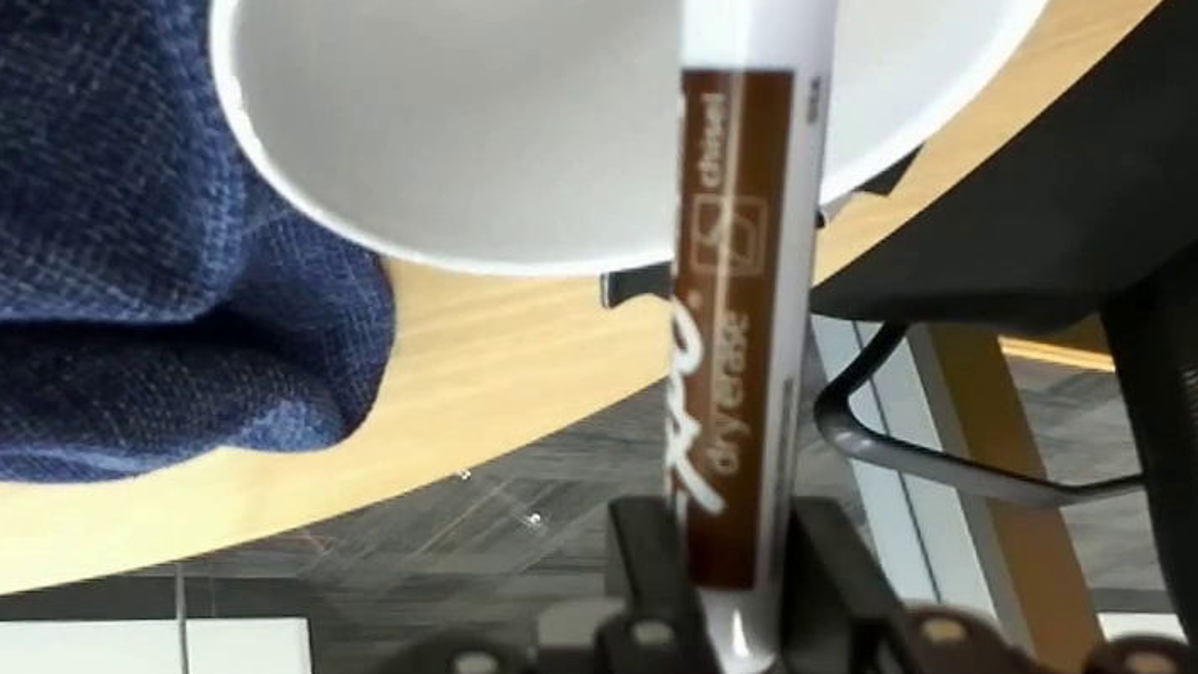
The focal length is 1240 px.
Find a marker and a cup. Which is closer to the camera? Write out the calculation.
Marker: pixel (738, 307), depth ≈ 14.4 cm
Cup: pixel (435, 87), depth ≈ 23.6 cm
Compare the depths: 14.4 < 23.6
Closer to the camera: marker
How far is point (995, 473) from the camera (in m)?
1.22
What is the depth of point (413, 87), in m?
0.23
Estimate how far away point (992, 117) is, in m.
0.37
